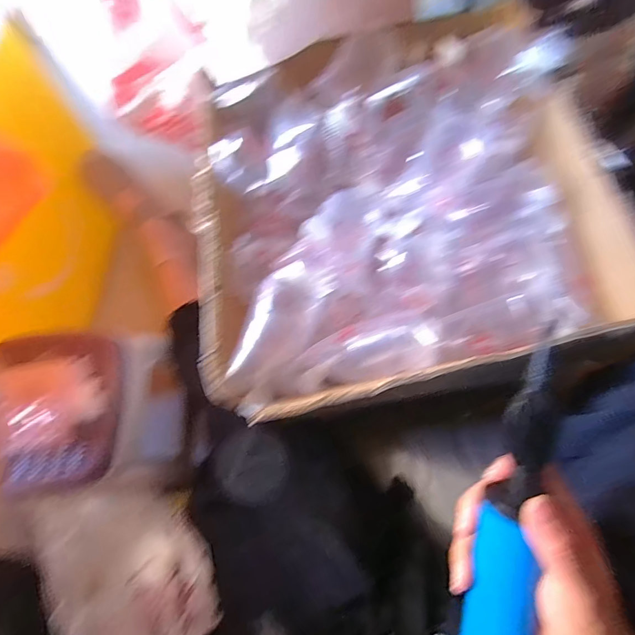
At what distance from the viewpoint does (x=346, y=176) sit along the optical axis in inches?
18.41

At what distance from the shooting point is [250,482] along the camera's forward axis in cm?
44.9

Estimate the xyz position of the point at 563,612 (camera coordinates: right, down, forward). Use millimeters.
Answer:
(145, 174, 219)

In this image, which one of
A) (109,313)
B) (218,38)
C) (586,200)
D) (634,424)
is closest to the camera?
(634,424)

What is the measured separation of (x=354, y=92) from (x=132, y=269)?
0.603m

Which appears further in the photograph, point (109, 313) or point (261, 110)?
point (109, 313)

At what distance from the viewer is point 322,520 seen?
17.17 inches

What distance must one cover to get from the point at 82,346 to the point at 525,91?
2.047ft

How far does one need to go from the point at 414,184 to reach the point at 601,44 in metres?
0.594

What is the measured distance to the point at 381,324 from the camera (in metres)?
0.380

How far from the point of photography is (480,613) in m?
0.255

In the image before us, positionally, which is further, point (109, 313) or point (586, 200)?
point (109, 313)

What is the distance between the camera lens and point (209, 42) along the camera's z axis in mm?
422

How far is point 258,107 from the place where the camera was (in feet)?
1.484

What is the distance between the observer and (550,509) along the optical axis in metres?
0.217

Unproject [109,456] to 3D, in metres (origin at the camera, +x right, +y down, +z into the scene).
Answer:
(-0.273, 0.184, 0.528)

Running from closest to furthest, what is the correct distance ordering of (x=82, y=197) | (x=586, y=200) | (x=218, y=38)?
(x=586, y=200), (x=218, y=38), (x=82, y=197)

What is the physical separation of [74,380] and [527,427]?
56.3 centimetres

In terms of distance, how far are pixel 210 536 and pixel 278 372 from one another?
0.295 m

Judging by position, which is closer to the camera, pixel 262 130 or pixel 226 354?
pixel 226 354

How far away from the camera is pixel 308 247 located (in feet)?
1.300

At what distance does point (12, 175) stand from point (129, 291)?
0.426 meters

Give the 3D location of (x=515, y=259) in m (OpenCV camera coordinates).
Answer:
(0.213, -0.062, 0.399)
